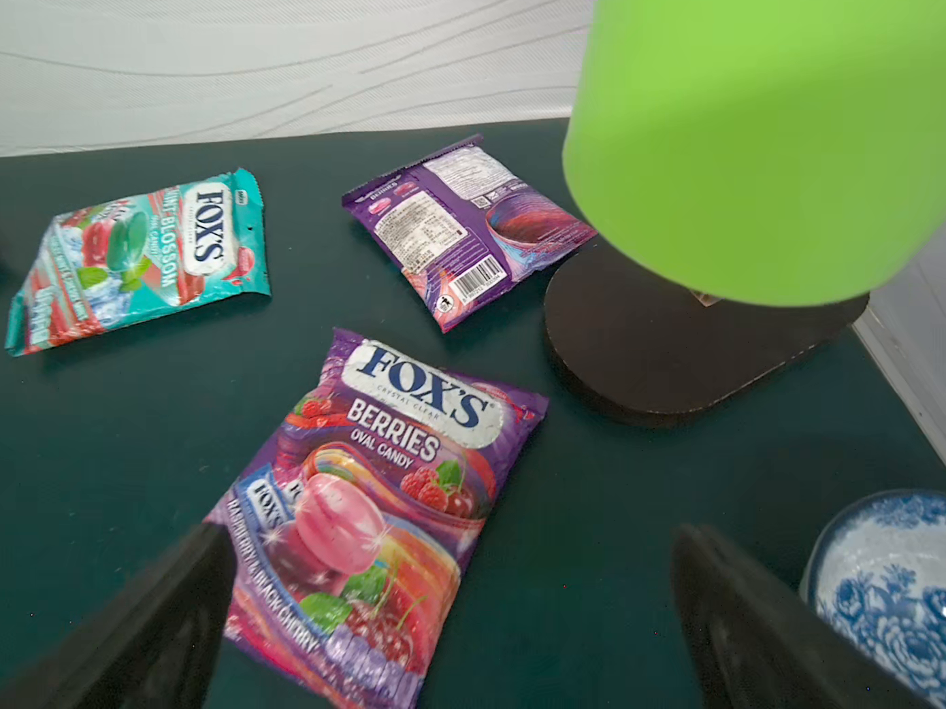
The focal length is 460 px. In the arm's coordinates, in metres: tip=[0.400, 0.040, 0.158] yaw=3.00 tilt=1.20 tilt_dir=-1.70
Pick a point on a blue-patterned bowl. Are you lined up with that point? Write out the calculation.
Blue-patterned bowl: pixel (942, 605)
Spot straight below the gripper: (456, 654)
Error right in the image: about 0.198 m
Error up in the image: about 0.012 m
Image right, in the arm's axes = (cos(yaw), sin(yaw)) = (cos(3.00), sin(3.00)) = (-0.990, 0.141)
Image up, in the arm's axes = (-sin(yaw), cos(yaw)) = (-0.141, -0.990)
Move = error right * image right + error up * image up = 0.198 * (-0.990, 0.141) + 0.012 * (-0.141, -0.990) = (-0.198, 0.016) m
Target = tip + move = (0.400, 0.040) + (-0.198, 0.016) = (0.202, 0.056) m
Length of the move = sqrt((-0.198)^2 + 0.016^2) = 0.199 m
Lined up (within 0.02 m)? 0.199 >= 0.02, so no
